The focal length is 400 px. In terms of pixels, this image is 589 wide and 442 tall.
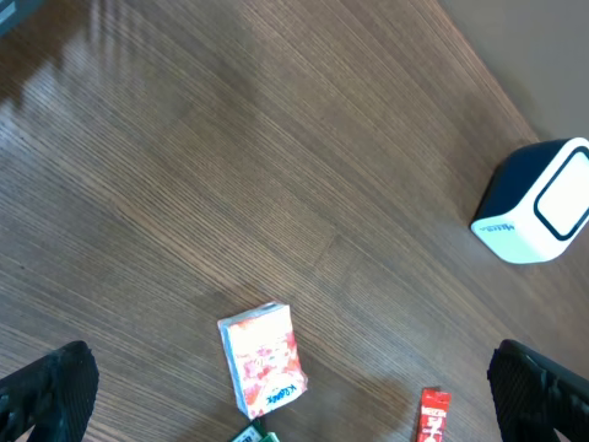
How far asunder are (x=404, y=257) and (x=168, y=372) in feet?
0.79

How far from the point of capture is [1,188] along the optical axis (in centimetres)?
25.1

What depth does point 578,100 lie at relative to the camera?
45.4 centimetres

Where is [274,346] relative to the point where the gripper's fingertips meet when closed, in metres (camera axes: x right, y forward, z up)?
(-0.015, 0.203, -0.060)

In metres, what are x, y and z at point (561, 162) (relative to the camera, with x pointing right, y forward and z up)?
(0.263, 0.388, 0.057)

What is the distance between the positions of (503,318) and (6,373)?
476 millimetres

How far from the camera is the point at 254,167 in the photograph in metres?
0.33

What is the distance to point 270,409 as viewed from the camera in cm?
29.5

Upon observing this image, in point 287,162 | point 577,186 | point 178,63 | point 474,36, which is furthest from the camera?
point 474,36

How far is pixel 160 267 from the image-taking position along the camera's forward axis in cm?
29.2

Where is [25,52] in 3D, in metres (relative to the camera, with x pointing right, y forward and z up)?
(-0.176, 0.259, 0.110)

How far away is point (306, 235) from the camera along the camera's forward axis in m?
0.35

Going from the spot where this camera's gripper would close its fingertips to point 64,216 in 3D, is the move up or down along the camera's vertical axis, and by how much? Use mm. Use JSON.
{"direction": "up", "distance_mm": 37}

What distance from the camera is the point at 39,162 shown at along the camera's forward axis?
0.26 metres

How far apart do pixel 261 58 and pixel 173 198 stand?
0.14 metres

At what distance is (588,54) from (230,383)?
47.7 centimetres

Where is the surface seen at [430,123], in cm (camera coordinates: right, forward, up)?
(14.4, 42.1, 10.3)

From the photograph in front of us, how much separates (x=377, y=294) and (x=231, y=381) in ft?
0.51

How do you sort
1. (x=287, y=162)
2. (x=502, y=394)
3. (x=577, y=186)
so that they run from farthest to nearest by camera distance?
(x=577, y=186), (x=287, y=162), (x=502, y=394)

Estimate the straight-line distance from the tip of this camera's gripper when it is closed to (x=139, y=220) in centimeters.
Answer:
22.4

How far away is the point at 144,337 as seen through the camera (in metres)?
0.28

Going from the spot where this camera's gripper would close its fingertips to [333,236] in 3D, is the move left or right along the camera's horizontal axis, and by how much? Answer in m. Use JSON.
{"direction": "right", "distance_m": 0.035}

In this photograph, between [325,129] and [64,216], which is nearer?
[64,216]

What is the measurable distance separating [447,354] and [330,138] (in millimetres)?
258

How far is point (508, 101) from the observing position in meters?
0.48

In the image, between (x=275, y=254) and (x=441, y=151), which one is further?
(x=441, y=151)

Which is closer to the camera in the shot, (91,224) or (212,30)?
(91,224)
